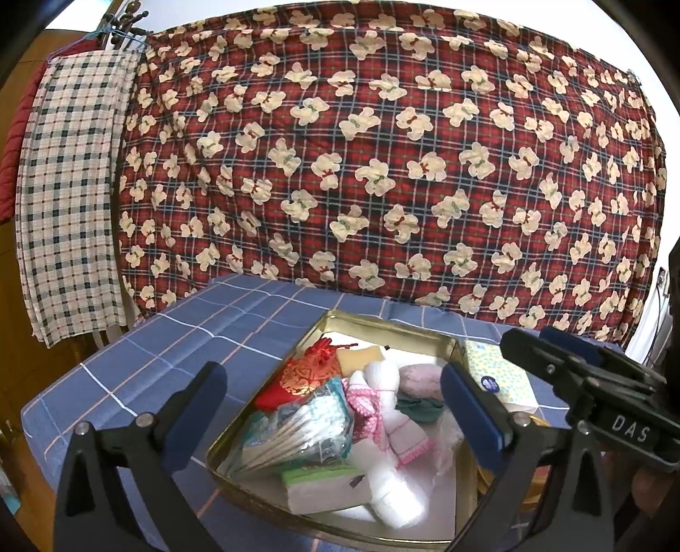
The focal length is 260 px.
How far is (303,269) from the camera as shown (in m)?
0.585

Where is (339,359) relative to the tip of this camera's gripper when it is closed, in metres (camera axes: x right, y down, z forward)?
(0.008, 0.041, 0.149)

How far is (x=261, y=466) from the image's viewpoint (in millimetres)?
147

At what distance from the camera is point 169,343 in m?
0.322

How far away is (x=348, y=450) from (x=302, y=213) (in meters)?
0.453

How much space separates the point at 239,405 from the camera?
0.250 metres

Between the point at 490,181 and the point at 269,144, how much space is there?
0.457m

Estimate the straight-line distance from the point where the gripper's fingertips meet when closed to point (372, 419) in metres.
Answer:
0.101

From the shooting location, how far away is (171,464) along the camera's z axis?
0.180ft

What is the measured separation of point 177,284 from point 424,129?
75.7cm

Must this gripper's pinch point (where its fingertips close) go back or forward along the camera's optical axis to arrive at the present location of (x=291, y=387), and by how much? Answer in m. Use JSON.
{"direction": "forward", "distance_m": 0.073}

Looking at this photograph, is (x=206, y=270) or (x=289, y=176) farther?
(x=206, y=270)

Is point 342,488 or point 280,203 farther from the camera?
point 280,203

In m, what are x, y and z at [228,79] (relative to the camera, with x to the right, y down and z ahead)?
(-0.251, -0.506, 0.431)

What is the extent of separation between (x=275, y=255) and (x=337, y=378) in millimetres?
434

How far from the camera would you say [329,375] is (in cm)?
22.0

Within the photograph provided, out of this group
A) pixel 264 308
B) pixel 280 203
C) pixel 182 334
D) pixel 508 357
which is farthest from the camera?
pixel 280 203

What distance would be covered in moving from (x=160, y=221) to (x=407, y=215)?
26.31 inches

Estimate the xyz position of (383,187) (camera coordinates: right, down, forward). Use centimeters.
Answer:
(9.5, -19.4, 45.5)

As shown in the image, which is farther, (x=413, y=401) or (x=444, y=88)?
(x=444, y=88)

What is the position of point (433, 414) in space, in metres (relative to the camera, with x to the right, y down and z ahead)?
(0.103, 0.127, 0.230)

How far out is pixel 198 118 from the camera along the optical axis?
0.479 metres

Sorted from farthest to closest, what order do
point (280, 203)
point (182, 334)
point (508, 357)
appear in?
point (280, 203) > point (182, 334) > point (508, 357)

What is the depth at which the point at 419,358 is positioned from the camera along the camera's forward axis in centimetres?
35.3

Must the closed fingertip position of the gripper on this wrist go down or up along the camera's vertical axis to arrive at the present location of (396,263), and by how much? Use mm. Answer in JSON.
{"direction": "up", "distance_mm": 90}

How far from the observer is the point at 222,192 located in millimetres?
544

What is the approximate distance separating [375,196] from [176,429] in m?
0.480
